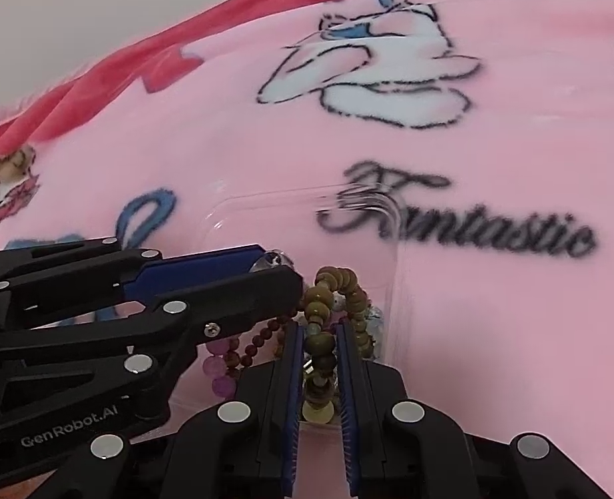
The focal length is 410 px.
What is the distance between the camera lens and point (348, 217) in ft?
0.801

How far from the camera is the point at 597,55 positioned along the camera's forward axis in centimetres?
29.2

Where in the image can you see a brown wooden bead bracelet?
(336,291)

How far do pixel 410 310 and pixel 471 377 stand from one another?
4.7 cm

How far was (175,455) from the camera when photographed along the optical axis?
0.067 metres

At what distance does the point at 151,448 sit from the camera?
0.075 meters

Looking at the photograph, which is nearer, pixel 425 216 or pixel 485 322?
pixel 485 322

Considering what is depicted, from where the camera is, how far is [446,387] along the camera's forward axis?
0.173 meters

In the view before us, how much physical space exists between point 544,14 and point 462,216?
0.314 metres

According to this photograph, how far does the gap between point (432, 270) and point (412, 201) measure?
46 mm

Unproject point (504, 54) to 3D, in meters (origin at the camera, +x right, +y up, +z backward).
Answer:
(0.175, 0.172, -0.303)

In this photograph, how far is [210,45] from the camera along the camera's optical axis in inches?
17.63

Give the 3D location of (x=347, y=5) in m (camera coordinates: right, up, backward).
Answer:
(0.048, 0.299, -0.439)

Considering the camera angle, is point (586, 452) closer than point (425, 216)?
Yes

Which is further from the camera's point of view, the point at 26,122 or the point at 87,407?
the point at 26,122

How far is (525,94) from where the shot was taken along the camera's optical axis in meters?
0.269

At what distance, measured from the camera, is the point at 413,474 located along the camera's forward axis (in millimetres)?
67

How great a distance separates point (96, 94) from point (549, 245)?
526 mm
